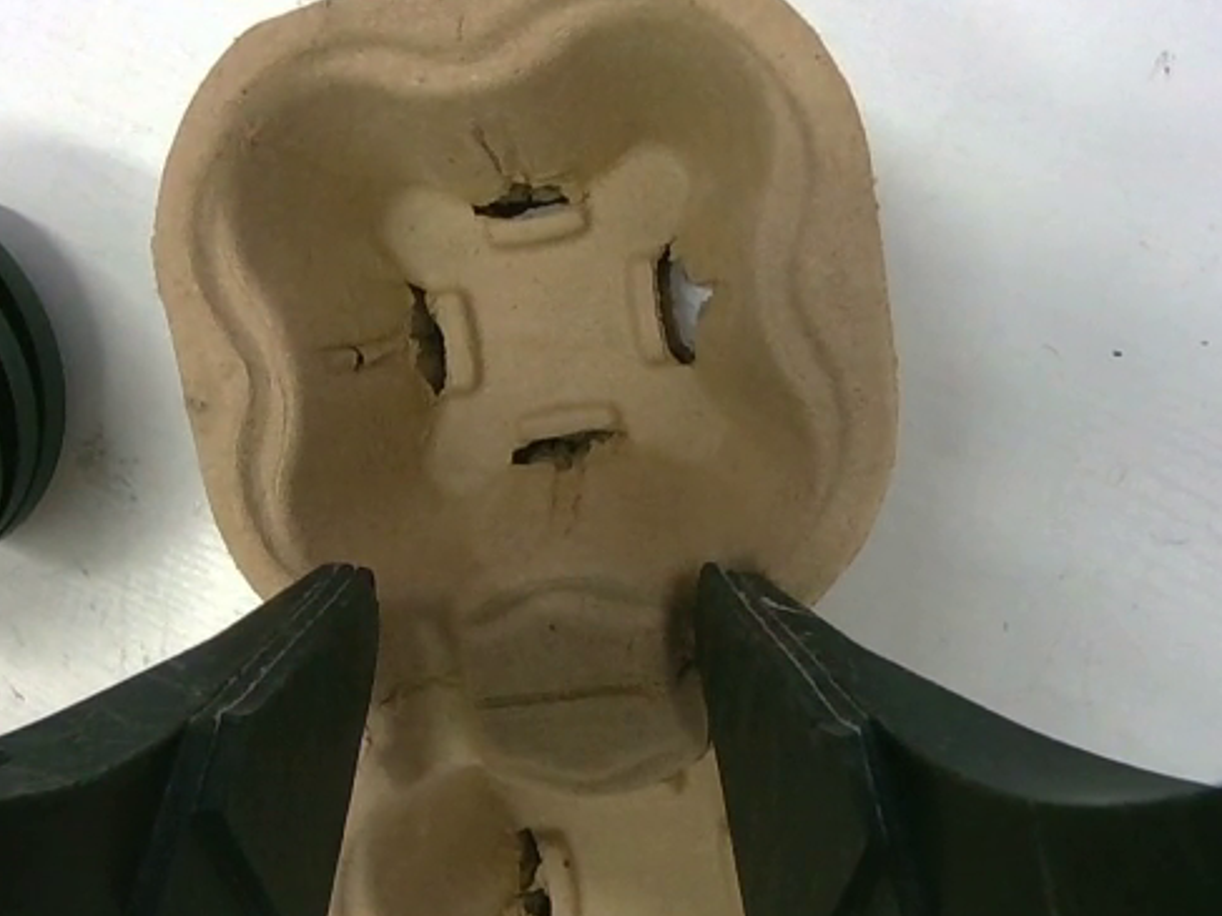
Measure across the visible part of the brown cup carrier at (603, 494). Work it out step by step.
Real span ≈ 9.6 cm
Opposite edges: (245, 569), (894, 434)
Span in pixels = √((894 − 245)² + (569 − 434)²) = 663 px
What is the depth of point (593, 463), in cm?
16.0
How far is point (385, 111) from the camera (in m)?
0.14
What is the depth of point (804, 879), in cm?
9.7
